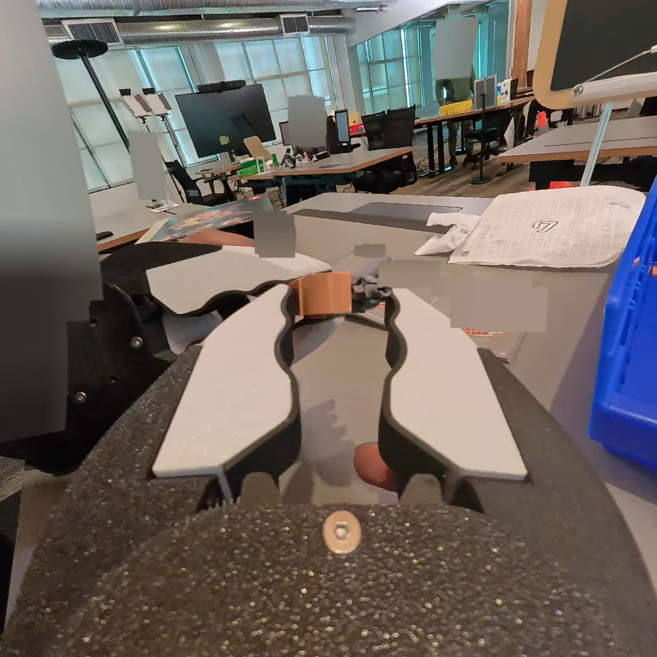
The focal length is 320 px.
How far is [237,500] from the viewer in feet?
0.23

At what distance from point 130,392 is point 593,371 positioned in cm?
30.3

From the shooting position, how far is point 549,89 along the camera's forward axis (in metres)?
0.42

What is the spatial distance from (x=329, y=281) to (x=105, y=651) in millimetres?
106

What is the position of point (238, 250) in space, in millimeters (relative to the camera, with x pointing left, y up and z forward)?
(45, 40, 160)

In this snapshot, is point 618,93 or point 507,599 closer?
point 507,599

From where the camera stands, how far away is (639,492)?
0.17 meters

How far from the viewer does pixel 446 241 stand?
43.1 cm

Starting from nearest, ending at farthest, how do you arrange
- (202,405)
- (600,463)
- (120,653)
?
(120,653)
(202,405)
(600,463)

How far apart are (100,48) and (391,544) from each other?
13.019 feet

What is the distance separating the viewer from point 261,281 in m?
0.16

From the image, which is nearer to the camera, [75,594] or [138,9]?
[75,594]

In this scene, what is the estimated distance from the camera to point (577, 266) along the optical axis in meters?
0.33

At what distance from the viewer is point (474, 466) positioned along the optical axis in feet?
0.21

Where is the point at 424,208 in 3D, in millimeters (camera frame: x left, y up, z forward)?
(-200, 254, 645)

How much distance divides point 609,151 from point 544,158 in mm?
237

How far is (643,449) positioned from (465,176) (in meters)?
4.93

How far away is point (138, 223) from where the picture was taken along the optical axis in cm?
195.3

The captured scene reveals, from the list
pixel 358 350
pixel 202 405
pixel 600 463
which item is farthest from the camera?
pixel 358 350

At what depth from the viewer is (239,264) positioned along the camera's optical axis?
0.16m

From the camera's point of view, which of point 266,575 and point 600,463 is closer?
point 266,575

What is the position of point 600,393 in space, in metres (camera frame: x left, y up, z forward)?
(-0.131, -0.031, 0.151)

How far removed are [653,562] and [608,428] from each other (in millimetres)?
57
